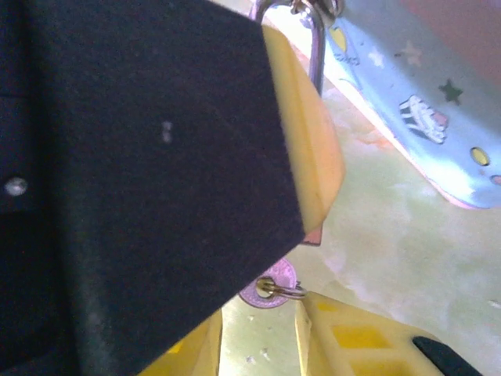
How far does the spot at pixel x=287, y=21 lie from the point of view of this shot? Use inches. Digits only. 5.1
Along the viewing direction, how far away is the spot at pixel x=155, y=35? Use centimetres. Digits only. 3.6
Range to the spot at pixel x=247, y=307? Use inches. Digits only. 4.7
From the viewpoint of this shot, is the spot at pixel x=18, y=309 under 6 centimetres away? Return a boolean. true
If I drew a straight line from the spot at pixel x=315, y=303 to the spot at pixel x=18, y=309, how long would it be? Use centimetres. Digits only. 6.7
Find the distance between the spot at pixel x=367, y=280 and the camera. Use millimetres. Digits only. 112
